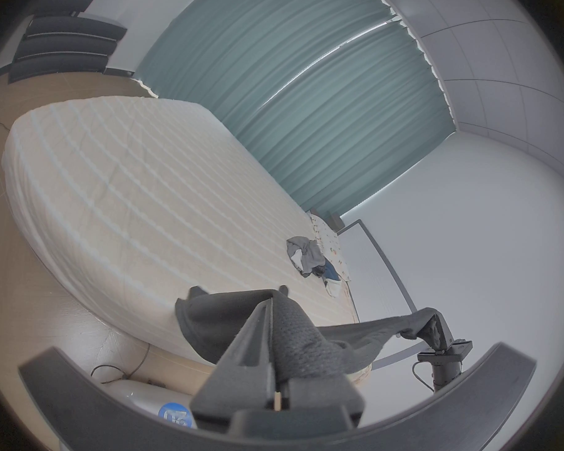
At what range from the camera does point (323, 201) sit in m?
2.072

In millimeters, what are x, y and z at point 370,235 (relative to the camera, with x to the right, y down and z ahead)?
(939, 107, 1585)

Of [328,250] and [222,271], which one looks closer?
[222,271]

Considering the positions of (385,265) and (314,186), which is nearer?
(385,265)

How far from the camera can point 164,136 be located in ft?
1.732

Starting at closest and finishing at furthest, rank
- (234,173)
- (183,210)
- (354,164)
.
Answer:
1. (183,210)
2. (234,173)
3. (354,164)

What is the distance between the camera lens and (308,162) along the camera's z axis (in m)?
1.778

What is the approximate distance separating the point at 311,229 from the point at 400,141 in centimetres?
158.5

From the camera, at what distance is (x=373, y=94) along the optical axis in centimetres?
129.7

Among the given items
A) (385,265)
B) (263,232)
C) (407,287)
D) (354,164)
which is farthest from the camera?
(354,164)

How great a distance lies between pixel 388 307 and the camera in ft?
3.316

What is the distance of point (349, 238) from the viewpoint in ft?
5.781

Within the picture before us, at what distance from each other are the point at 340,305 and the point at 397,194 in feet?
4.842

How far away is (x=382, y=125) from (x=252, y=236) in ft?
6.371

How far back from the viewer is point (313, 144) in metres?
1.655

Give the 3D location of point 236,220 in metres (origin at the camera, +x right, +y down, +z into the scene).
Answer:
(-0.190, -0.021, 0.657)

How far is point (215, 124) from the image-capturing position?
3.723ft

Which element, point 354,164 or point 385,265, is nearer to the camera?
point 385,265

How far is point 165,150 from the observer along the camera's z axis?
49.9cm

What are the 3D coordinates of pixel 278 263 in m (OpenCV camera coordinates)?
(-0.016, 0.175, 0.736)

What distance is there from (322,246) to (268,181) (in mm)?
733

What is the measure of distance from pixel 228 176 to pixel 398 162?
82.12 inches

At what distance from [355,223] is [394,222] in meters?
0.472
